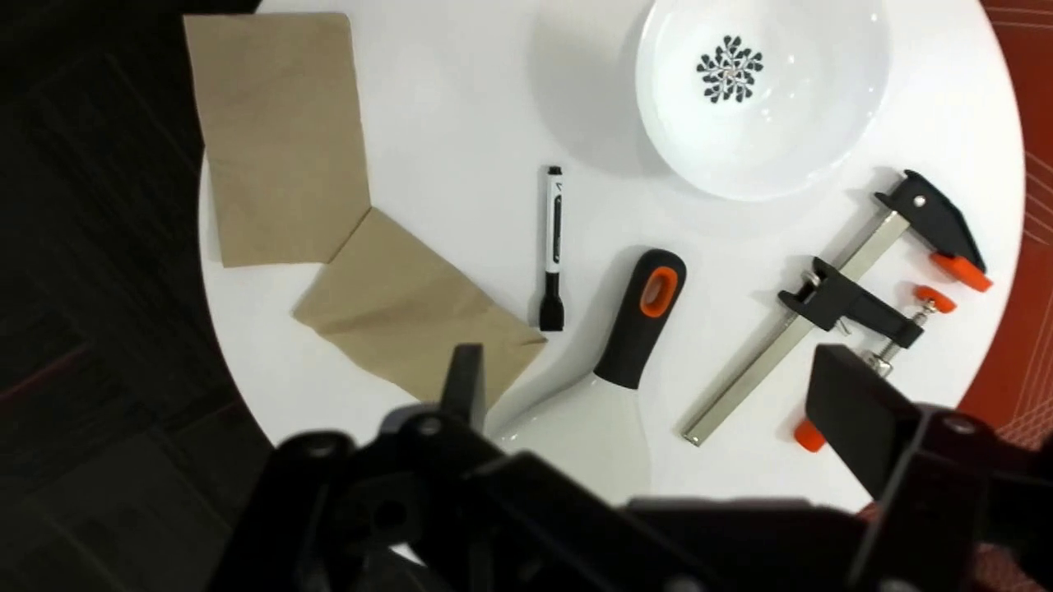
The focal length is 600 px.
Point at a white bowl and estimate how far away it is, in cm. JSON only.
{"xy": [781, 123], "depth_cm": 41.2}
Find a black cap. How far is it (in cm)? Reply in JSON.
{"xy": [552, 311], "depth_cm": 45.4}
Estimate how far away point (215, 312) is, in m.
0.439
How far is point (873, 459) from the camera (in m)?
0.131
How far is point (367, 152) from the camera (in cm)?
41.4
